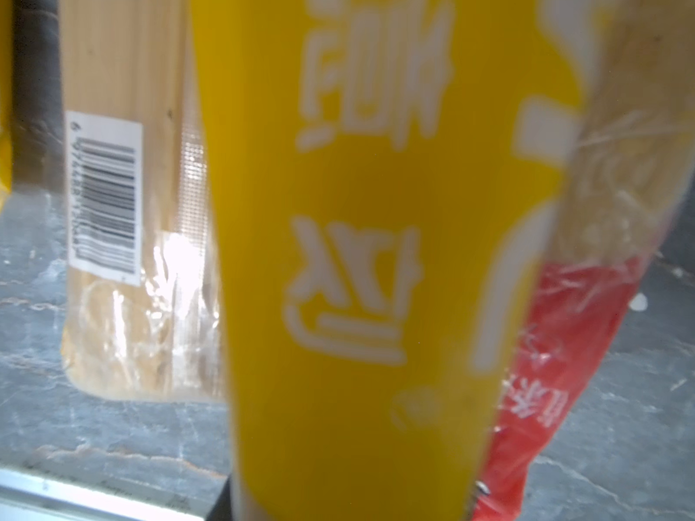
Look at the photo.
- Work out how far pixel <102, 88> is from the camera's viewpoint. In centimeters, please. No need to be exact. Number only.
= 7
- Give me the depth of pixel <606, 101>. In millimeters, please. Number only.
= 75
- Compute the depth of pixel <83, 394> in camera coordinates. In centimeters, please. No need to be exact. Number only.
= 11
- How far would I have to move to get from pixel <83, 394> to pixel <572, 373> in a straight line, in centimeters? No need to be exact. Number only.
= 18
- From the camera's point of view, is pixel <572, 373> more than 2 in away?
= yes
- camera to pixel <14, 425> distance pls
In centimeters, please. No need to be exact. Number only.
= 11
